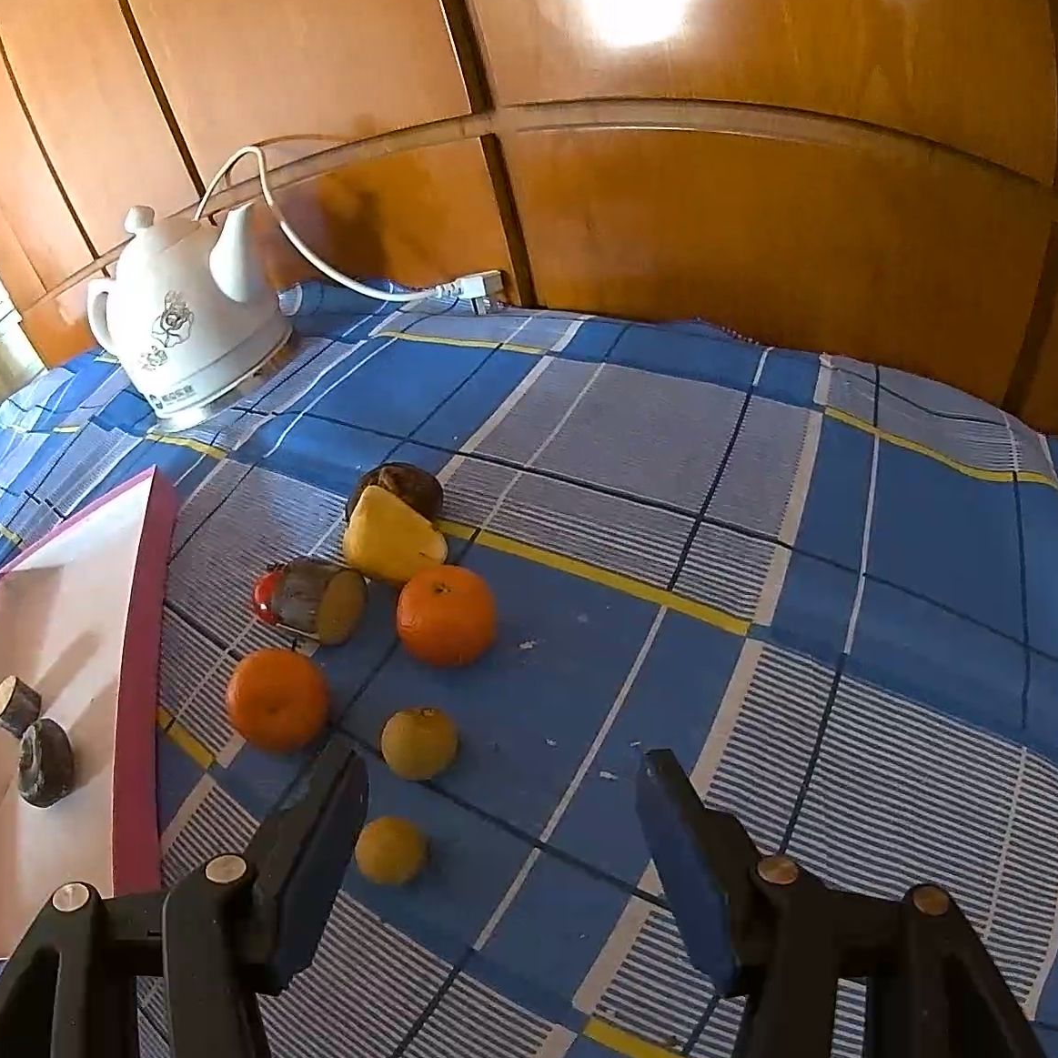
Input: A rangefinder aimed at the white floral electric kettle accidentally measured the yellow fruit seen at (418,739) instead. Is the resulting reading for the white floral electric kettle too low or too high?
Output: too low
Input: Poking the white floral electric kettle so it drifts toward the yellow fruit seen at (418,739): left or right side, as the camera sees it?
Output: left
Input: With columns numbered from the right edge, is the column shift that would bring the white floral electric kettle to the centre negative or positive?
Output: negative
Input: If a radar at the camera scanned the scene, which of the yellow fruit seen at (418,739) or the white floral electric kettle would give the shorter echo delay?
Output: the yellow fruit
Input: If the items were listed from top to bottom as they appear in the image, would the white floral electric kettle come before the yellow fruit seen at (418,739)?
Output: yes
